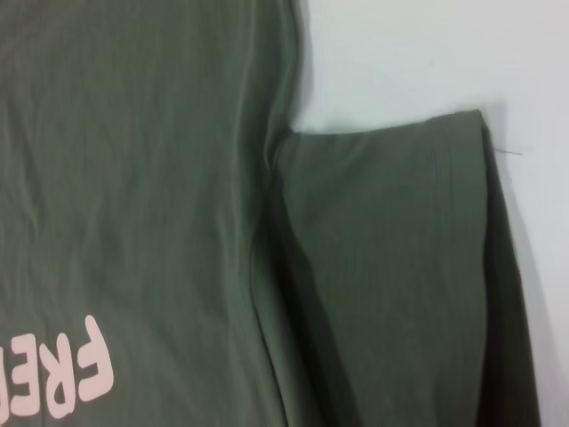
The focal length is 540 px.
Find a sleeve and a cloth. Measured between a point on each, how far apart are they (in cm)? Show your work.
Sleeve: pixel (400, 286), depth ≈ 21.2 cm
Cloth: pixel (212, 266), depth ≈ 27.1 cm
Offset in the image plane ≈ 8.3 cm
Depth offset = 27.1 − 21.2 = 5.9 cm
Distance = √(offset in the image plane² + depth offset²) = √(8.3² + 5.9²) = 10.2 cm
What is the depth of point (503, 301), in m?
0.190
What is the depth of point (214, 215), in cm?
27.5
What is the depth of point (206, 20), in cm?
30.0
